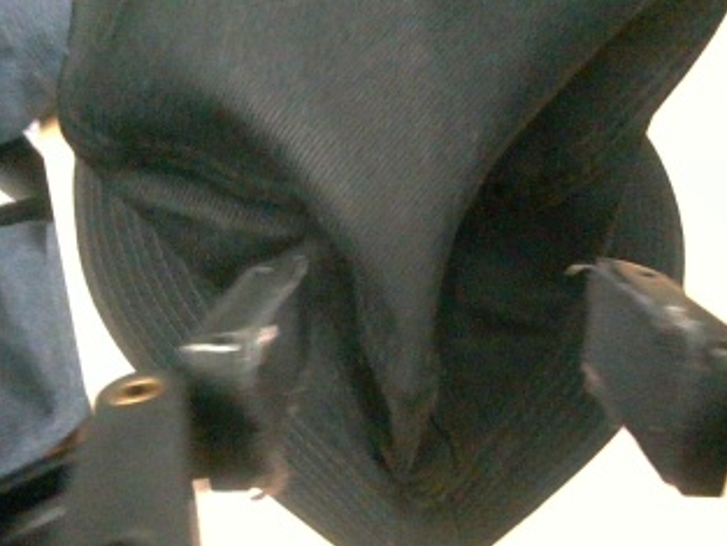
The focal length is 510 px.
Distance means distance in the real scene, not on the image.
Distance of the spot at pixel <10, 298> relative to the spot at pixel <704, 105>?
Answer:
0.555 metres
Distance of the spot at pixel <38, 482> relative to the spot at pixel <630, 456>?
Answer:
0.396 metres
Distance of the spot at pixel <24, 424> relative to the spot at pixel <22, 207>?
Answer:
0.270 metres
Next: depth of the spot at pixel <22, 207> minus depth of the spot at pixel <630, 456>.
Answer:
0.199 metres
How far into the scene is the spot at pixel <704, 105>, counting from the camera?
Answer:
0.379 metres
